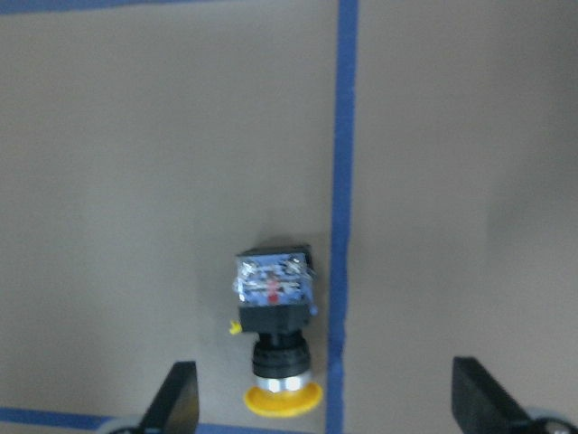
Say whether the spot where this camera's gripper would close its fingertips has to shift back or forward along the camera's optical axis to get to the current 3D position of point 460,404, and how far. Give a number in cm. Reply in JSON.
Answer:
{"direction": "back", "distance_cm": 2.5}

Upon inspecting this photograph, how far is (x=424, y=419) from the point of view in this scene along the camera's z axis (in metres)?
0.219

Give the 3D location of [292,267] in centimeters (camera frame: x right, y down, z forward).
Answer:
(0.1, 2.2, 19.0)

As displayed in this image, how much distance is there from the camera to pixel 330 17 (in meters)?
0.203

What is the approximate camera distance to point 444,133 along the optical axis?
20.2 centimetres

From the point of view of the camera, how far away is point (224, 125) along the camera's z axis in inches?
8.50

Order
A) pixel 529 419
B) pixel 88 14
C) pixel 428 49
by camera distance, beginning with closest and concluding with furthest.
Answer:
pixel 529 419 < pixel 428 49 < pixel 88 14

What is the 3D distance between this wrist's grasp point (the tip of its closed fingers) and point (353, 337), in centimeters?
6.3

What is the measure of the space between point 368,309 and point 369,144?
3.32 inches

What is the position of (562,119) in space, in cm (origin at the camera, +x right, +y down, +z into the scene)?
(12.7, -4.6, 19.4)

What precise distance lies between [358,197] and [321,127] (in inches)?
1.57

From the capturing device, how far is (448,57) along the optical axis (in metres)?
0.198

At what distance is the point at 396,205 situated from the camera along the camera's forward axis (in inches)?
8.22

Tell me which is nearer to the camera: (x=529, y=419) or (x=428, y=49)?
(x=529, y=419)

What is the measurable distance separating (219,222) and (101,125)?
3.26 inches

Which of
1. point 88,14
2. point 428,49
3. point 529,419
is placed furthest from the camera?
point 88,14

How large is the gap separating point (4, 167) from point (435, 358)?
0.257m

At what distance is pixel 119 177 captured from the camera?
0.226 metres

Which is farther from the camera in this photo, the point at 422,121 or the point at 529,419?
the point at 422,121

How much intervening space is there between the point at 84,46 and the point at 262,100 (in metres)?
0.100

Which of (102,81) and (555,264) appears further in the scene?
(102,81)

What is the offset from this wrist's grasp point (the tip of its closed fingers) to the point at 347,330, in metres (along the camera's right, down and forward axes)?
(0.018, 0.001, 0.059)

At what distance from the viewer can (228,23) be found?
8.27 inches

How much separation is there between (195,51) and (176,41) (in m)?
0.011

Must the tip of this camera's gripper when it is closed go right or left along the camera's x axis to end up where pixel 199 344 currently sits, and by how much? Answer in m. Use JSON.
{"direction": "left", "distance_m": 0.062}

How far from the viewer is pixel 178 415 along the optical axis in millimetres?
118

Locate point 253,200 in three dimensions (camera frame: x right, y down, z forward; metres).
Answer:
(-0.019, -0.009, 0.218)
